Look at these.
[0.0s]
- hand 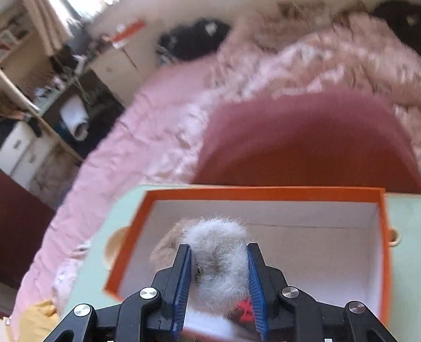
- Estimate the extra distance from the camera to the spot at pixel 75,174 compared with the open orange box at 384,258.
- 63.2 inches
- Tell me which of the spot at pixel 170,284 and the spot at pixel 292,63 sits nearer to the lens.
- the spot at pixel 170,284
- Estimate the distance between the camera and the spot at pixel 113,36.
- 46.6 inches
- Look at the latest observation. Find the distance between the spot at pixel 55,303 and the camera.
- 14.6 inches
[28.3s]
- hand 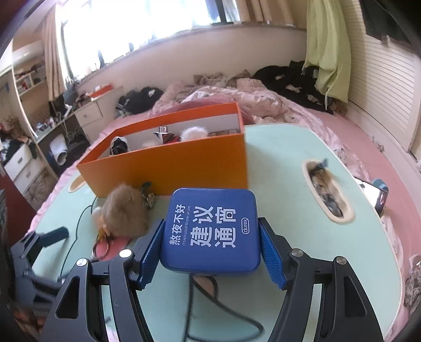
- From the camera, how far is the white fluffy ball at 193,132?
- 8.7 inches
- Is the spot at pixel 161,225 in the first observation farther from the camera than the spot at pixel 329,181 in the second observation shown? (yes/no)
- yes
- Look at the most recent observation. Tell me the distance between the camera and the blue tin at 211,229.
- 3.9 inches
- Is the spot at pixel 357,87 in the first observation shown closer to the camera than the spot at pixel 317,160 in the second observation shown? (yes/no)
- no
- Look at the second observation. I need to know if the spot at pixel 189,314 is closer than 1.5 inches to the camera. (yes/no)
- no
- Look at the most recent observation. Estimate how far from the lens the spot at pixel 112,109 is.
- 48.8 inches
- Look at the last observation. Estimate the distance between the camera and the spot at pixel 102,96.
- 42.4 inches
